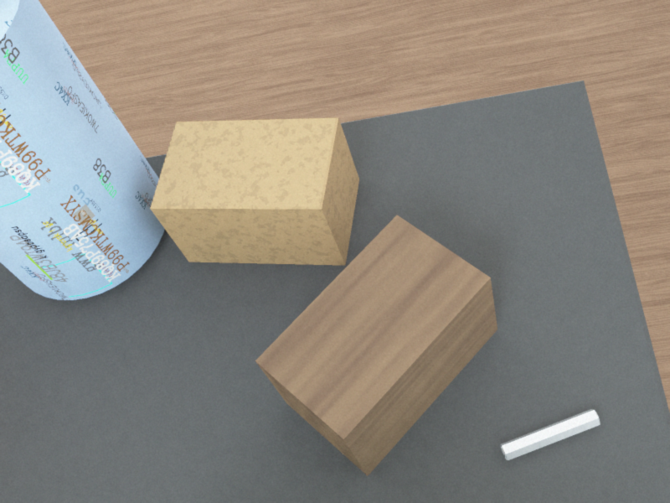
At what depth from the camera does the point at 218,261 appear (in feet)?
1.17

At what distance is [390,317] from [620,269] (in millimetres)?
95

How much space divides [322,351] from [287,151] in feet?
0.28

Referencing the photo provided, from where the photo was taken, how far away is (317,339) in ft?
0.93

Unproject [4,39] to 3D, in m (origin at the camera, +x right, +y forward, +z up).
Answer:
(-0.102, 0.261, 0.065)

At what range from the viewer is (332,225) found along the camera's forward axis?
323 millimetres

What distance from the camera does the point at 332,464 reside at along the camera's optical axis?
11.89 inches

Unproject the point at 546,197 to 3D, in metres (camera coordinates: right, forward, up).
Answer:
(0.084, 0.339, 0.022)

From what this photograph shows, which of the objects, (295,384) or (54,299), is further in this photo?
(54,299)

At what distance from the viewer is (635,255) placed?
1.30 metres

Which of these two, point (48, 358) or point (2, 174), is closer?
point (2, 174)

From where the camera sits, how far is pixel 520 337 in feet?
1.02

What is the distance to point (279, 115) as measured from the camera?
1.61 metres

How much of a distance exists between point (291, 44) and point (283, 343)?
148.5 centimetres

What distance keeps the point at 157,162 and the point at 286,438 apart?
0.499 ft

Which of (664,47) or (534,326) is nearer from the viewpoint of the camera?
(534,326)

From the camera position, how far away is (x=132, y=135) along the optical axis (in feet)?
5.48
